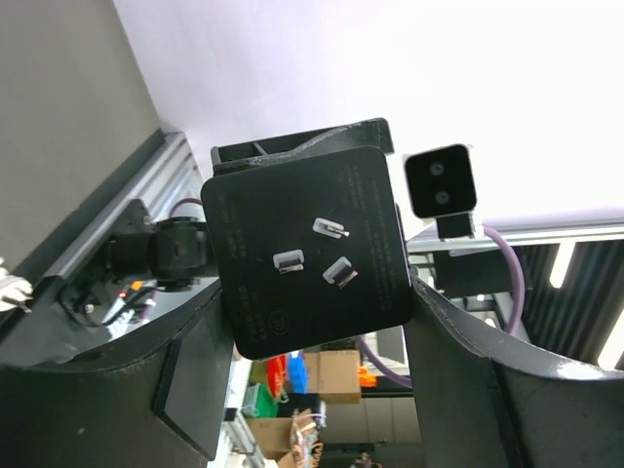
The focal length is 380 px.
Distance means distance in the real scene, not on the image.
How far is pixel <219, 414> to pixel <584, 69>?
72.9 centimetres
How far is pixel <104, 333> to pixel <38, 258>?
12.9 centimetres
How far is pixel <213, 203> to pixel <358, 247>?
4.8 centimetres
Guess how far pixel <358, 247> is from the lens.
12.2 centimetres
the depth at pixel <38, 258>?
39.1 centimetres
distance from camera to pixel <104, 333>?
47.1 centimetres
